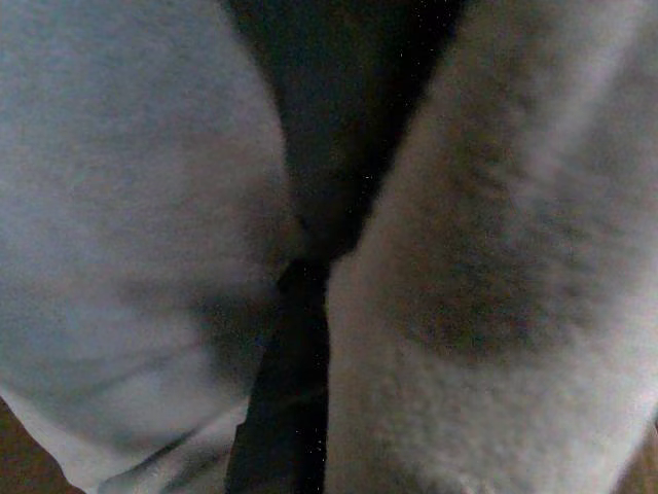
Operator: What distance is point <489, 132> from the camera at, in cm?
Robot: 5.3 cm.
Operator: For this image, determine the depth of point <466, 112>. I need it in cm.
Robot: 5.4 cm.
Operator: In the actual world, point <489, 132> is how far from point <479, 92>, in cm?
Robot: 0.5 cm.
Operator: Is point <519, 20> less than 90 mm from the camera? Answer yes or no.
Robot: Yes.
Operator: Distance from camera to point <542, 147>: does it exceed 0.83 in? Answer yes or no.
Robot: Yes.
